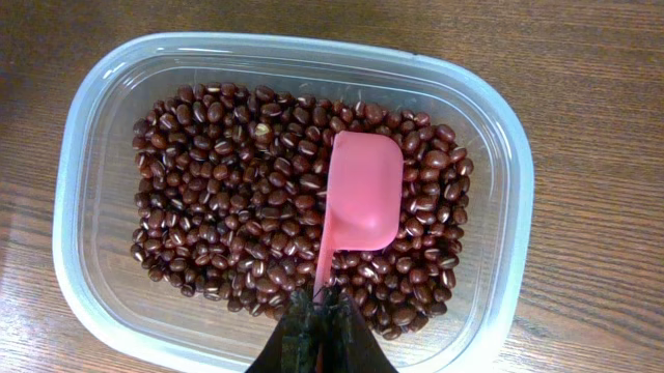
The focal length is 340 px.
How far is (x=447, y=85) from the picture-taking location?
4.20 inches

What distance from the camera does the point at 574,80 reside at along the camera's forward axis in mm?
169

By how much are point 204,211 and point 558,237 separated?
17.3 cm

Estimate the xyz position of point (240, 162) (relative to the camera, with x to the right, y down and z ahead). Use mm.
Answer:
(-37, -10, 139)

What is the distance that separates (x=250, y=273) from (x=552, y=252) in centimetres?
15.0

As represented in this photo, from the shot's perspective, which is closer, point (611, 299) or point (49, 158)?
point (611, 299)

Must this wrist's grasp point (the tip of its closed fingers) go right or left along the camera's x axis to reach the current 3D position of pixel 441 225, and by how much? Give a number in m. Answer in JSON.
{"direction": "right", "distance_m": 0.044}

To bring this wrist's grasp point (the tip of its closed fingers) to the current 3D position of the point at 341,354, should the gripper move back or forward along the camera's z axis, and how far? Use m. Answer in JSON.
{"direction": "back", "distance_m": 0.034}

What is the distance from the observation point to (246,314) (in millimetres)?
189

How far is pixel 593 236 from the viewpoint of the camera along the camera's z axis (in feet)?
0.55

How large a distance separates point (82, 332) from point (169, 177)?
13.5cm

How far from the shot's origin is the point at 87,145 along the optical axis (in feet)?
0.40

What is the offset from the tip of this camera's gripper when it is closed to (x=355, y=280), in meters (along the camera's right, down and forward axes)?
(0.011, 0.004, 0.042)

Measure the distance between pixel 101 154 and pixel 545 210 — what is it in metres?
0.20

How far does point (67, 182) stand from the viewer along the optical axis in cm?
11.9

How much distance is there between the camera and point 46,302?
0.671ft

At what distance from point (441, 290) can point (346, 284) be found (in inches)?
1.49

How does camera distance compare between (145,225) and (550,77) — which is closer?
(145,225)

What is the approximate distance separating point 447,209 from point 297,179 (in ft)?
0.20

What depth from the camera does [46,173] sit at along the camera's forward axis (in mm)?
204

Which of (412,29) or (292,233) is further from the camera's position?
(412,29)

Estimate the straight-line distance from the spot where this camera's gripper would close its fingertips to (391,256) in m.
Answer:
0.05

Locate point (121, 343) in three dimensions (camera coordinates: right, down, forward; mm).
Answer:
(-74, 56, 119)

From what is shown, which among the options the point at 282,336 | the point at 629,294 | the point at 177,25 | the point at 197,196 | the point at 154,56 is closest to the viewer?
the point at 282,336

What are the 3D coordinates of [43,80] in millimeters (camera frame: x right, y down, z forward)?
(-175, -65, 204)

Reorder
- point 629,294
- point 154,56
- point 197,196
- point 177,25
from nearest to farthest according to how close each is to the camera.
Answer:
point 154,56
point 197,196
point 629,294
point 177,25

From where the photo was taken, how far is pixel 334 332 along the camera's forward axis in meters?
0.07
